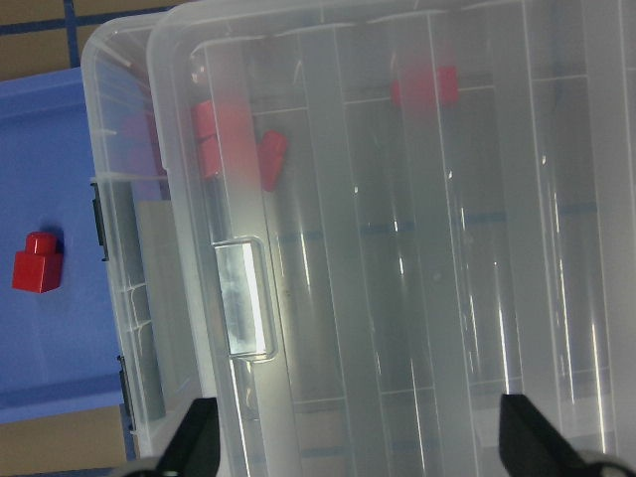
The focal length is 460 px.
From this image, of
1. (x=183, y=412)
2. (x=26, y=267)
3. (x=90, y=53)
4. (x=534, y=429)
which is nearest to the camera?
(x=534, y=429)

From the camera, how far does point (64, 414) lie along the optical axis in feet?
1.618

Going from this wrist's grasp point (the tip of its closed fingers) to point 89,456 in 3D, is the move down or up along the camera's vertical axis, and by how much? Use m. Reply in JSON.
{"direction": "down", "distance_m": 0.177}

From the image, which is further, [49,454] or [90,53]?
[49,454]

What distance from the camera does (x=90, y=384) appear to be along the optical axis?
48.3cm

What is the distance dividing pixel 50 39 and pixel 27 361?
33.4cm

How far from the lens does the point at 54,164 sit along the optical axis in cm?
47.0

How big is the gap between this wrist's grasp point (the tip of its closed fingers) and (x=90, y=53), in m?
0.279

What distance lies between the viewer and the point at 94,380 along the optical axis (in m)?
0.486

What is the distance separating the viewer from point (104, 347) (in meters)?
0.486

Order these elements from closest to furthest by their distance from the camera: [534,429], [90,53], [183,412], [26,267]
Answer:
[534,429]
[90,53]
[183,412]
[26,267]

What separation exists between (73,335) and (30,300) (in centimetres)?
5.7

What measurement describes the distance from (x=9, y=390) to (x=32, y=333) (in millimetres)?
68

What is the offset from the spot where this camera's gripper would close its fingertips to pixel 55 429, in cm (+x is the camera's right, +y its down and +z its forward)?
(-29.9, 14.7, 33.5)

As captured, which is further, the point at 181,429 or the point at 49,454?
the point at 49,454

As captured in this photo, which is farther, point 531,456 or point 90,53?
point 90,53

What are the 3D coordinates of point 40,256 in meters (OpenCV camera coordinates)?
(-0.276, 0.016, 0.453)

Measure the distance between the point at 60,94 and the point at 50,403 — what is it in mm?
311

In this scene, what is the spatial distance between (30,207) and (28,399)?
200mm

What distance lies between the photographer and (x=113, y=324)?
48.4 centimetres

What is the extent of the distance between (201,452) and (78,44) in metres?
0.471

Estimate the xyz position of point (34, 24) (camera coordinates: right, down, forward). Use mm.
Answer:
(-287, -216, 459)

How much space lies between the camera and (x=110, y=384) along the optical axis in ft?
1.570

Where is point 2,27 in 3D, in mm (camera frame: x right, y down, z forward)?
(-319, -214, 459)

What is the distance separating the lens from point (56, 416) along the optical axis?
494 millimetres

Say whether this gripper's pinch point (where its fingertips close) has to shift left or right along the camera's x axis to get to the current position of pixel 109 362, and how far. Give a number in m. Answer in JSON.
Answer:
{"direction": "left", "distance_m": 0.236}

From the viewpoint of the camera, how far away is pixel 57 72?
1.438ft
